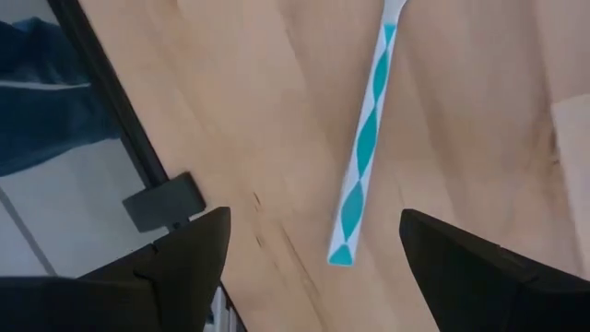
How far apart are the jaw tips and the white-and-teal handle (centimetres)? approximately 4.0 centimetres
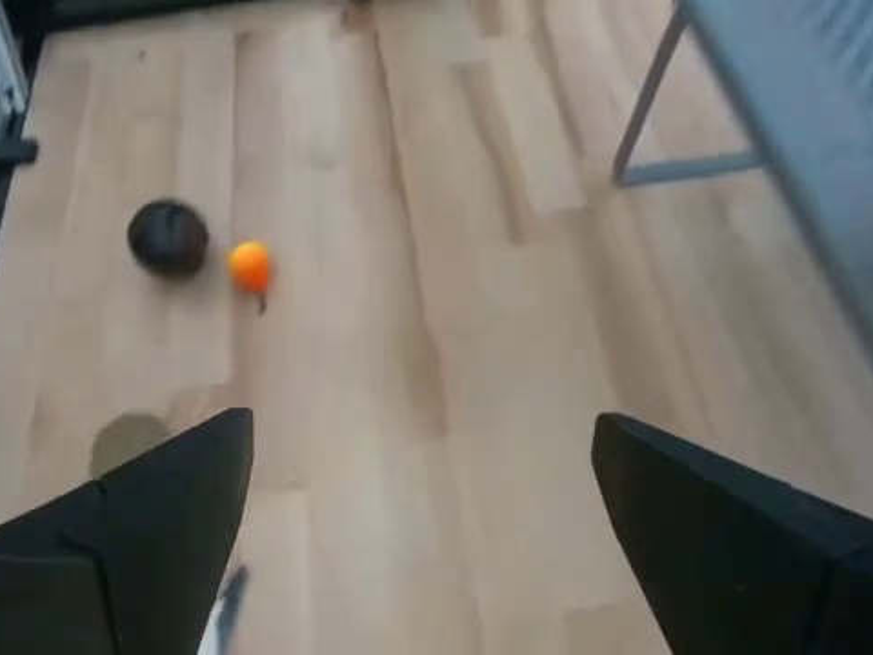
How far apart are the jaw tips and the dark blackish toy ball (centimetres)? approximately 35.0 centimetres
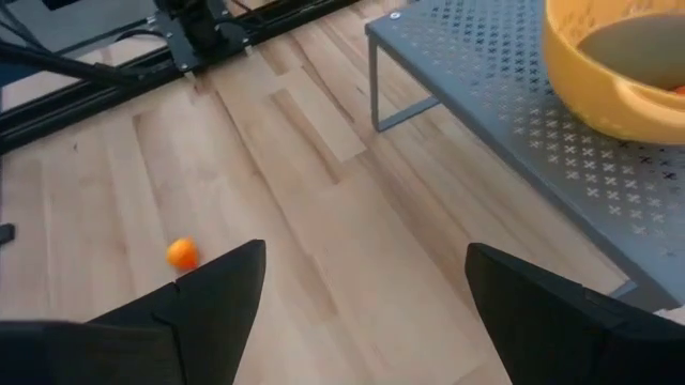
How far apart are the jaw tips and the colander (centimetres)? approximately 15.0 centimetres
